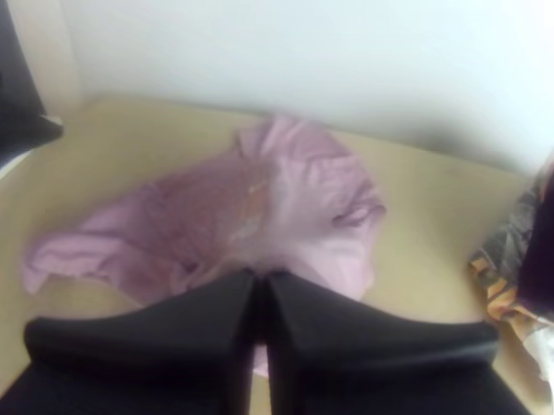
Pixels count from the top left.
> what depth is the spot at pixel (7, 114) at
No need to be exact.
It's about 22 cm away.
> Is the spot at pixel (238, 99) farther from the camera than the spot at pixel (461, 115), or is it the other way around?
The spot at pixel (238, 99), I'd say.
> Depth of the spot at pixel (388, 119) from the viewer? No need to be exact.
Looks like 67 cm.
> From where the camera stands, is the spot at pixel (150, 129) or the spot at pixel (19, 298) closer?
The spot at pixel (19, 298) is closest.
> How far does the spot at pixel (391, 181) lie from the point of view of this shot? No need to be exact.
Maybe 49 cm.
